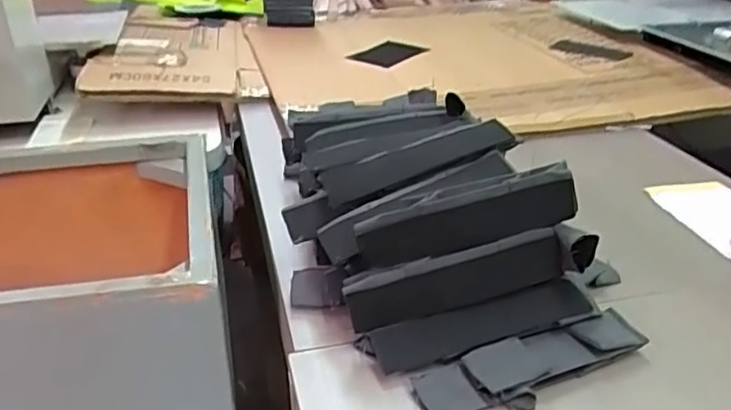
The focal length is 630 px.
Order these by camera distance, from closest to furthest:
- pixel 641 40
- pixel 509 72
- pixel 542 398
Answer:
1. pixel 542 398
2. pixel 509 72
3. pixel 641 40

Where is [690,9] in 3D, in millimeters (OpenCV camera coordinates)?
(734, -442, 1440)

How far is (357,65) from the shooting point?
1233 millimetres

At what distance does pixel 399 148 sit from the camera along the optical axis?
61.9 cm

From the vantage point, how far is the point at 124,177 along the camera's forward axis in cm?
96.0

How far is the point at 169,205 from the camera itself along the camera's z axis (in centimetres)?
96.6

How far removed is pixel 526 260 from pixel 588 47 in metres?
0.842

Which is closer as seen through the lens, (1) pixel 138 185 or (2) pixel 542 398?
(2) pixel 542 398

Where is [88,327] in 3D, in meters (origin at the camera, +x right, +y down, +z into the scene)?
(-0.270, 0.119, 0.608)

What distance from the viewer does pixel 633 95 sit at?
103.2cm

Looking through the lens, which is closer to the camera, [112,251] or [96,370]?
[96,370]

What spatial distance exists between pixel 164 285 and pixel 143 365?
0.086 m

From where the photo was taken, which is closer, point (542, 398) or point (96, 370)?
point (542, 398)

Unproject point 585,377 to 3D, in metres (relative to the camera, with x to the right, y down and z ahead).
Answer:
(0.173, 0.136, 0.491)

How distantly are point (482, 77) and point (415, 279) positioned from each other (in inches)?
27.38

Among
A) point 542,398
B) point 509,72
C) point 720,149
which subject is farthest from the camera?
point 720,149

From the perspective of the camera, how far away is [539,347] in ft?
1.644

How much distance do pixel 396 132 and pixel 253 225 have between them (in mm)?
918

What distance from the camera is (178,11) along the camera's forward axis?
63.09 inches

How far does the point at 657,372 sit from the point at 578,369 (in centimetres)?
7.4

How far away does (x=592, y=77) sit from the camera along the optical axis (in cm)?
109.2

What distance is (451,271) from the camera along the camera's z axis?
20.00 inches

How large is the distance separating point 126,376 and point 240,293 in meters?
1.041
